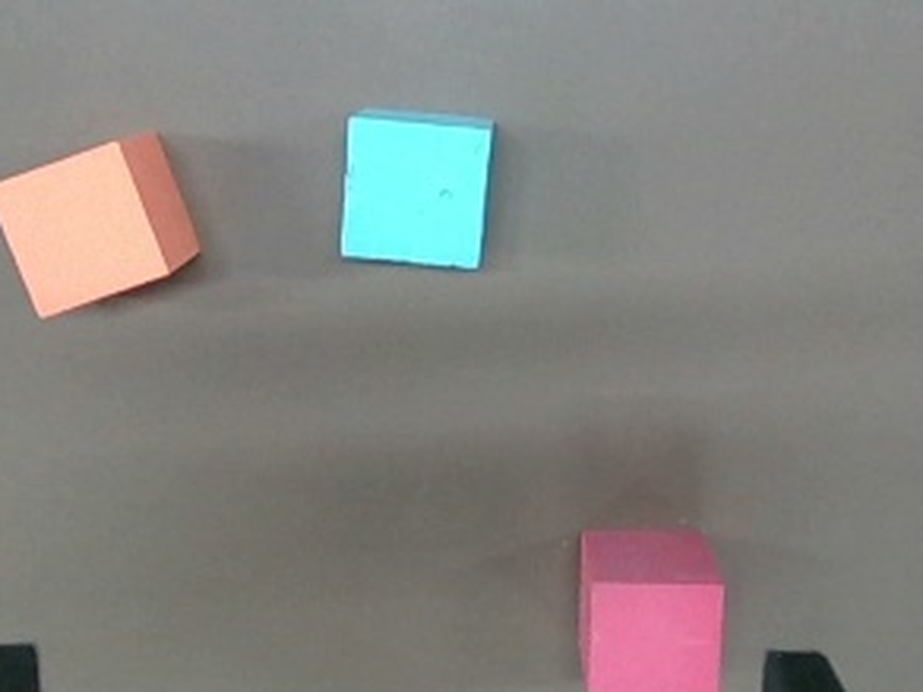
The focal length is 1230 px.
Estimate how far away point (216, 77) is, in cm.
56.0
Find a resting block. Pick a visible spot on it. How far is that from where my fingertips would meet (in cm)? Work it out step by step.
Where the fingertips would meet: pixel (407, 678), depth ≈ 16.4 cm
Resting block: pixel (652, 595), depth ≈ 53.6 cm
Ahead = object depth - fingertip depth = 53.6 - 16.4 = 37.2 cm
Right of the fingertips ≈ 8.4 cm
Down from the fingertips ≈ 10.4 cm
Total distance = √(ahead² + right² + down²) = √(37.2² + 8.4² + 10.4²) = 39.5 cm
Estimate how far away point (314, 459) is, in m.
0.59
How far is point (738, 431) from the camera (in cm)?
58.6
